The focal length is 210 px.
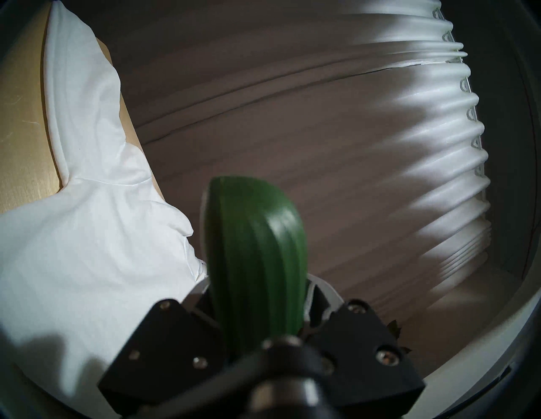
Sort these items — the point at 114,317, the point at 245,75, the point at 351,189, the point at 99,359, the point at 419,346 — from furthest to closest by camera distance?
the point at 419,346
the point at 351,189
the point at 245,75
the point at 114,317
the point at 99,359

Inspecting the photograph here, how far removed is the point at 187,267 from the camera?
0.409 meters

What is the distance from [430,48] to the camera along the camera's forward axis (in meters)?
1.053

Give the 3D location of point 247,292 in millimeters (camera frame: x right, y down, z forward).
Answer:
(-7, 28, 68)

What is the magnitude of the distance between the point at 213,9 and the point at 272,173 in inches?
34.01

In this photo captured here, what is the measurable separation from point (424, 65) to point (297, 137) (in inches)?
40.85

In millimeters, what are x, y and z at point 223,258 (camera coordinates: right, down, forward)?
(-14, 16, 65)

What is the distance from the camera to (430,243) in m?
1.365

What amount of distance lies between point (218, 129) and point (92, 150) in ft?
2.650

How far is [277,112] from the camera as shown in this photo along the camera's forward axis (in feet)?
3.312

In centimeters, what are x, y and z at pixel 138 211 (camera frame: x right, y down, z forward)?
(-20.1, 0.5, 30.5)

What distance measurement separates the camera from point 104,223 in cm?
22.7

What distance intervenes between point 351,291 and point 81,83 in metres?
1.534

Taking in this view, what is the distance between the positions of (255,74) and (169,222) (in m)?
0.869

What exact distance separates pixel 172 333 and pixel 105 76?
40.5cm

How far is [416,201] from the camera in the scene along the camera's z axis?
127.9cm

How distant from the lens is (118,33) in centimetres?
75.7

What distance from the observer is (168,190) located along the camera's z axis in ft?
3.308

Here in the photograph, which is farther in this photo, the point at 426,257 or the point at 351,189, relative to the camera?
the point at 426,257

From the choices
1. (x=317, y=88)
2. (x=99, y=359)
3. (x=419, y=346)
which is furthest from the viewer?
(x=419, y=346)

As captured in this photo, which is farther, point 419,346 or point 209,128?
point 419,346

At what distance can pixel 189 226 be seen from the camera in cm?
44.2

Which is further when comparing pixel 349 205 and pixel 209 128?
pixel 349 205
